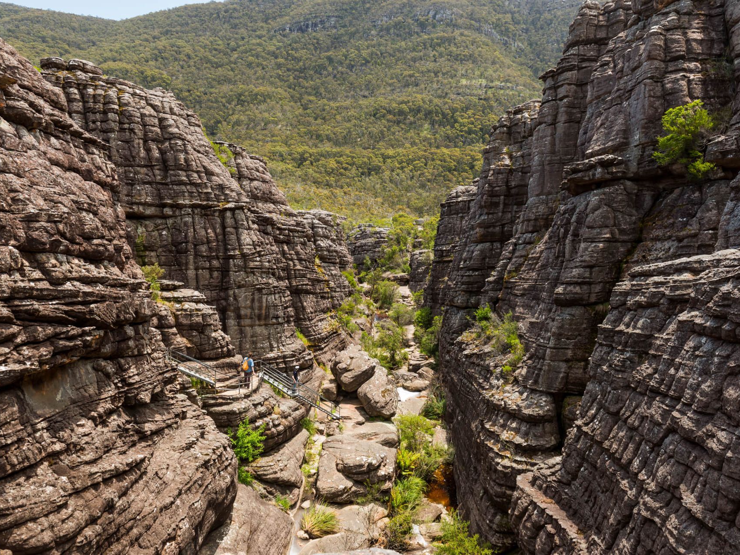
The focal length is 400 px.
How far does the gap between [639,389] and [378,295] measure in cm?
6123

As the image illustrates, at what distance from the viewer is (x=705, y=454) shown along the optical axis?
9.13m

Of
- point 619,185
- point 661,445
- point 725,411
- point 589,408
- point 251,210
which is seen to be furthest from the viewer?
point 251,210

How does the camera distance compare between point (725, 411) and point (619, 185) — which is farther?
point (619, 185)

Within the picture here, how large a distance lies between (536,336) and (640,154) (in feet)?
31.4

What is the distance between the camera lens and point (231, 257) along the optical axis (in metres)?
26.2

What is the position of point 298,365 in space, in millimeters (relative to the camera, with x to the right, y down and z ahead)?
(-5307, 6418, 29012)

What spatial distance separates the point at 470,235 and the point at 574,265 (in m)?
19.8

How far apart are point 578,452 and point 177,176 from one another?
1027 inches

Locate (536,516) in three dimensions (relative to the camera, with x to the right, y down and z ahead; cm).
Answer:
(568, 817, 1392)

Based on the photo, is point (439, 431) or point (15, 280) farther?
point (439, 431)

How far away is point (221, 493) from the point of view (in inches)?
560

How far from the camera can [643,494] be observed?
10.3 m

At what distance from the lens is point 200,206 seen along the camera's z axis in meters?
25.9

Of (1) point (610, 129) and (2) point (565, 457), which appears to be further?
(1) point (610, 129)

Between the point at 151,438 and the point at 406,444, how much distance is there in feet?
57.8

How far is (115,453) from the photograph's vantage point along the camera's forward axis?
11.3 metres

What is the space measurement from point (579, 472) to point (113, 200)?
66.2ft

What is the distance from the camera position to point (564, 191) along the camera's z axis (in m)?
23.1

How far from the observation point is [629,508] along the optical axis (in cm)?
1066

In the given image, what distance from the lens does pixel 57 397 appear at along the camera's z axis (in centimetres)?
1019

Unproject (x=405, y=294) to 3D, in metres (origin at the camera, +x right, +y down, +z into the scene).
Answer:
(6.63, 3.19, 76.52)

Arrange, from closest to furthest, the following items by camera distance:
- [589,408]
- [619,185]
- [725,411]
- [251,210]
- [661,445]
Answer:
[725,411]
[661,445]
[589,408]
[619,185]
[251,210]
